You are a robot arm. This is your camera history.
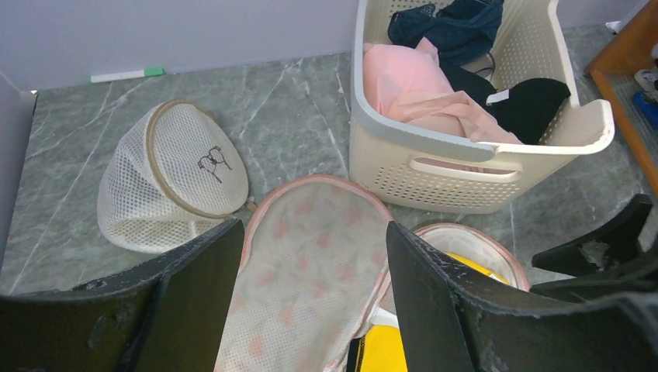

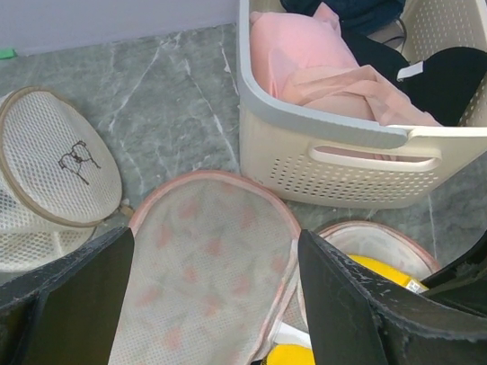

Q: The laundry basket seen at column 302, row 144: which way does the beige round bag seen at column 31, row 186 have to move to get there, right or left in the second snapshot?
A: right
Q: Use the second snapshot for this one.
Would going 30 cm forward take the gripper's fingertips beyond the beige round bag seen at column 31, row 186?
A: yes
